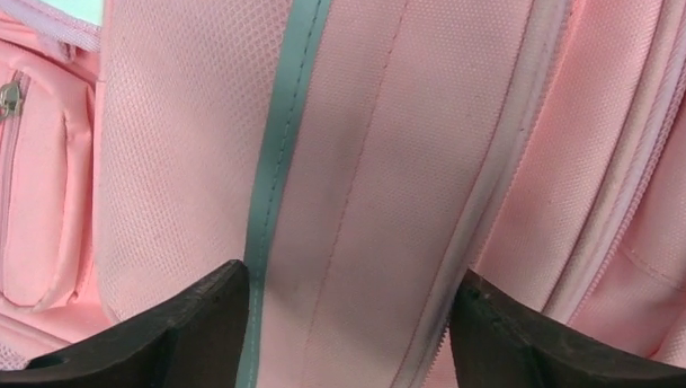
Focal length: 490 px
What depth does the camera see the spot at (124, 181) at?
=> about 6.6 inches
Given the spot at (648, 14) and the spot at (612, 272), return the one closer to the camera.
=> the spot at (648, 14)
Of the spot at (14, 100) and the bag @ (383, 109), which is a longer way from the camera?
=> the spot at (14, 100)
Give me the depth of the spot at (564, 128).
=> about 4.5 inches
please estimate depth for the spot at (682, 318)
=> about 4.4 inches
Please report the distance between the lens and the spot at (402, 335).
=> about 5.2 inches
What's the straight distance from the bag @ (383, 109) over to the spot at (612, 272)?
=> about 2.9 inches
